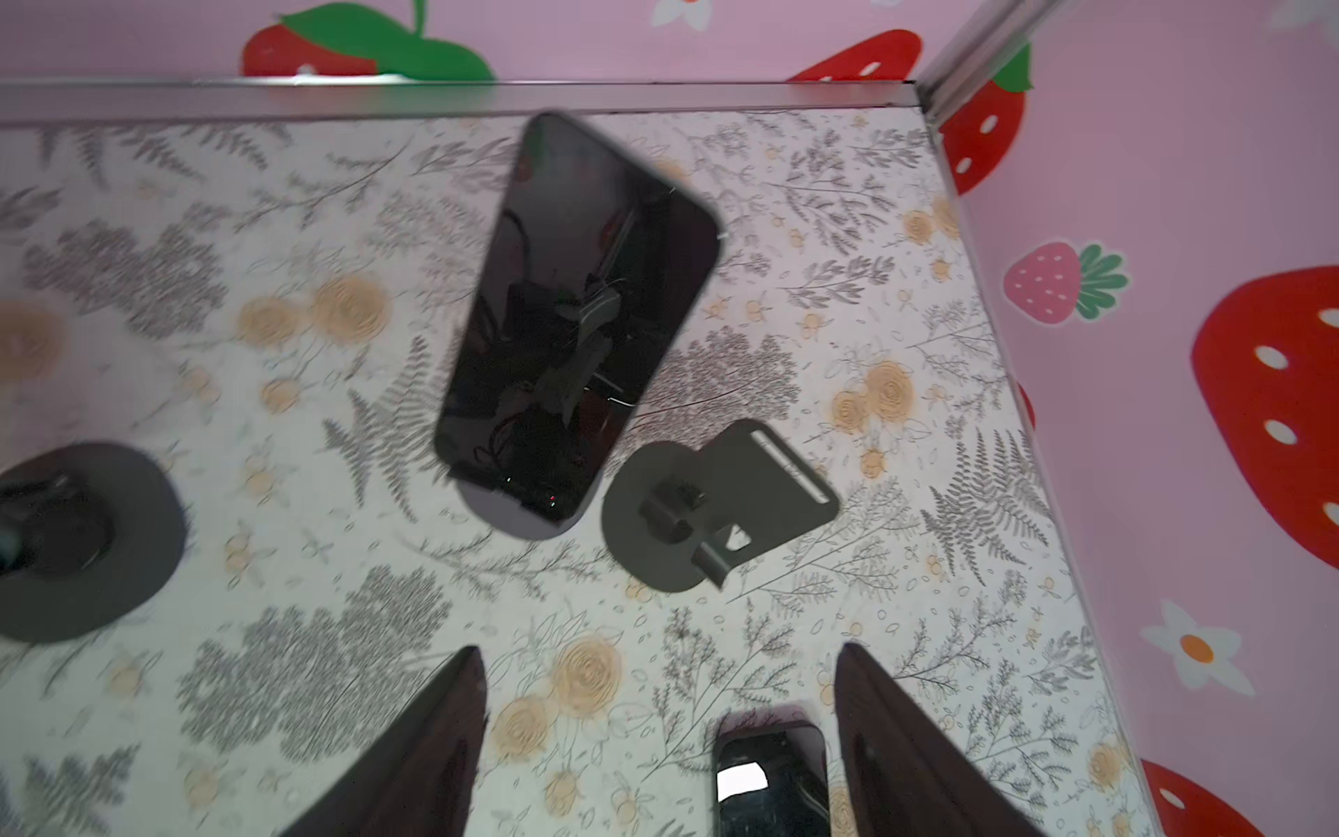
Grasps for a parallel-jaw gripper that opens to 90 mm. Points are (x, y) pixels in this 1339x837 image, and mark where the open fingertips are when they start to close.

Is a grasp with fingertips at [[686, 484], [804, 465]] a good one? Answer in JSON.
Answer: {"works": false, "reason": "slips"}

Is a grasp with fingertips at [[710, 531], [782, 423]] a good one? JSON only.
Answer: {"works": true}

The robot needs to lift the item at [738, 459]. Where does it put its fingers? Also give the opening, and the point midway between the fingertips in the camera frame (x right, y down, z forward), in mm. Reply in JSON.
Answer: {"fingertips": [[702, 392], [828, 549]], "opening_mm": 90, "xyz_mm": [48, 28, 216]}

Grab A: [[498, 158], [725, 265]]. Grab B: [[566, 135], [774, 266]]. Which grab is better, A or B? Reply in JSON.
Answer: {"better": "A", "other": "slips"}

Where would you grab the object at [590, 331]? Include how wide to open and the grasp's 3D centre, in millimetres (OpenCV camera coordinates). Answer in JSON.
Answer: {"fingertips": [[497, 172], [710, 322]], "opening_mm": 87, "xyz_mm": [-19, -52, 164]}

